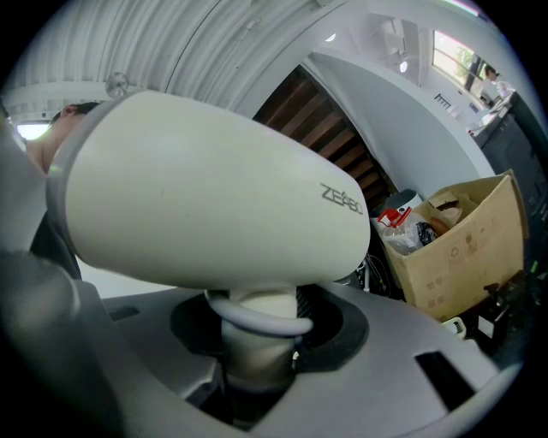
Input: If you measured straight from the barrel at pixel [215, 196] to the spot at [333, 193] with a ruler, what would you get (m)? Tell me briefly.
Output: I get 0.055 m.
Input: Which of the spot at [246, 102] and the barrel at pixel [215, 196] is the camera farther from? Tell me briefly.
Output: Probably the spot at [246, 102].
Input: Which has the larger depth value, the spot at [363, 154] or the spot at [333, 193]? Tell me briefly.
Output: The spot at [363, 154], by depth.
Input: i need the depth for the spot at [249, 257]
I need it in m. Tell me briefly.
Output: About 0.047 m from the camera.
